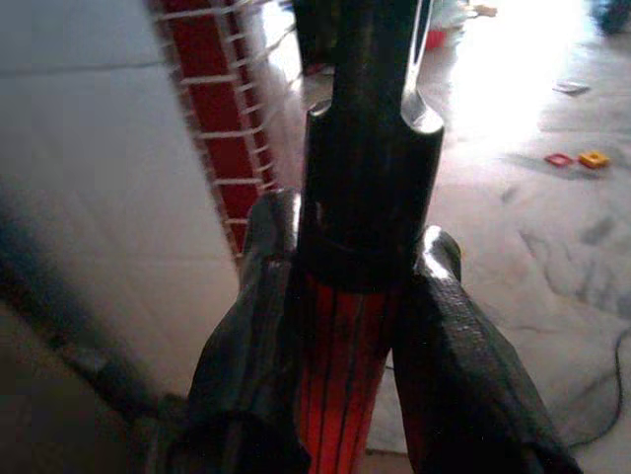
The 3D distance between the point at (254, 30) and the ribbed red dustpan handle at (340, 365) comes to 33.6 cm.
In camera coordinates, the ribbed red dustpan handle at (340, 365) has a depth of 8.5 cm.
Seen from the camera, the point at (32, 101) lies at a depth of 39.6 cm.
Of the point at (272, 210) and the point at (612, 312), the shallower in depth is the point at (272, 210).
In this photo, of the point at (256, 39) and the point at (549, 291), the more distant one is the point at (549, 291).
The point at (157, 213) has a depth from the camera of 46.5 cm.
